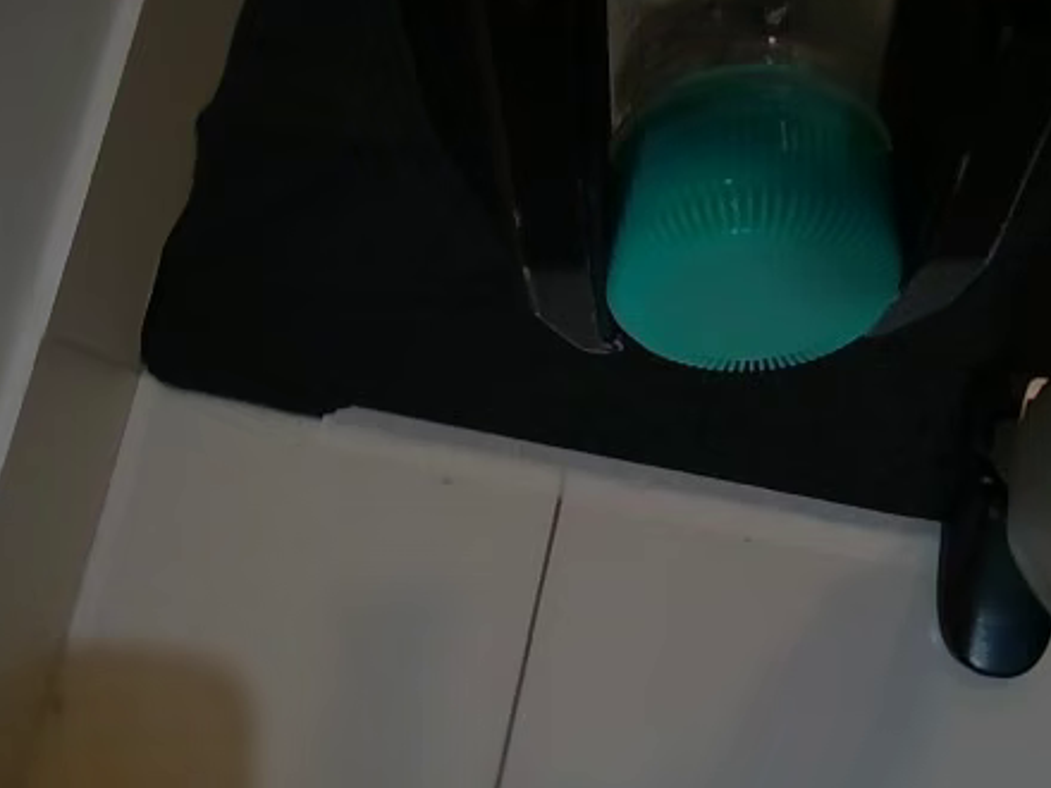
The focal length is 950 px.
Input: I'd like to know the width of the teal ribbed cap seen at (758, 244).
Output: 2.3 centimeters.
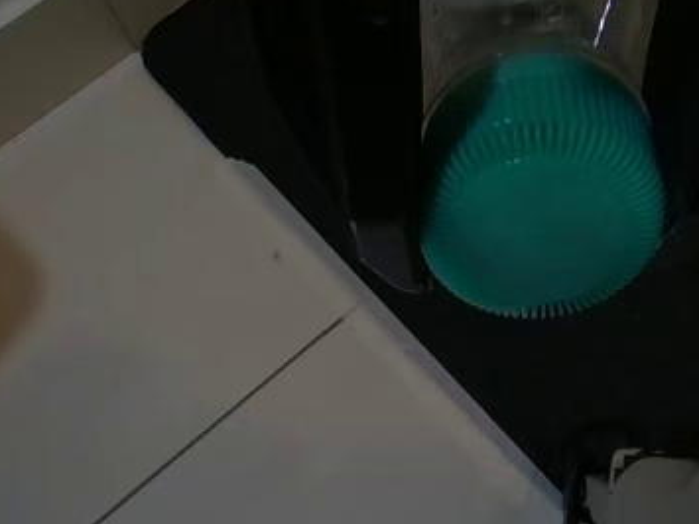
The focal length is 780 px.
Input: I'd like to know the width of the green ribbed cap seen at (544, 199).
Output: 2.4 centimeters.
